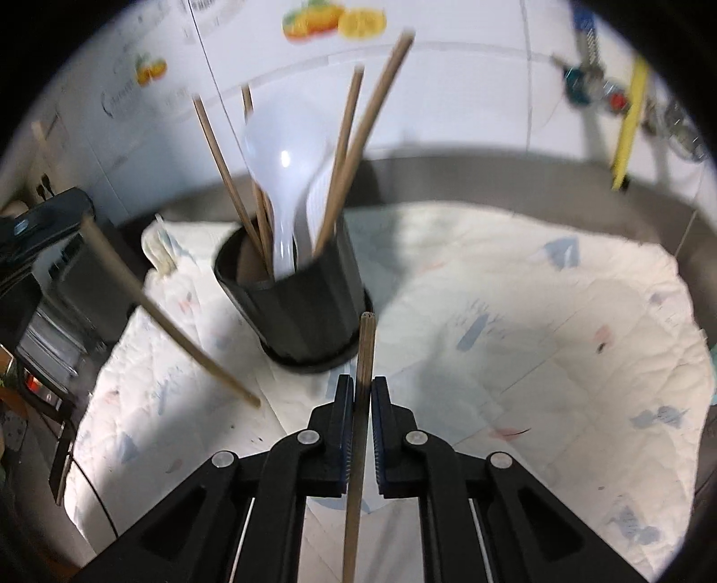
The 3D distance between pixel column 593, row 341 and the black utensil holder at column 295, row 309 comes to 26.4 cm.
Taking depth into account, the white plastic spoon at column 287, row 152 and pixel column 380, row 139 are 12.2 cm apart.
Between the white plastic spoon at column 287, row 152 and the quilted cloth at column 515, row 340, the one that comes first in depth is the white plastic spoon.
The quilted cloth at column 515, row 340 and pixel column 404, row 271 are 13.4 cm apart.
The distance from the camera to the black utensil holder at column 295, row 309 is 17.4 cm.
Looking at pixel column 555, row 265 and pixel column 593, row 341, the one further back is pixel column 555, row 265.
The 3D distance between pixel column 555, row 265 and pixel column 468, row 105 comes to 18.9 cm.
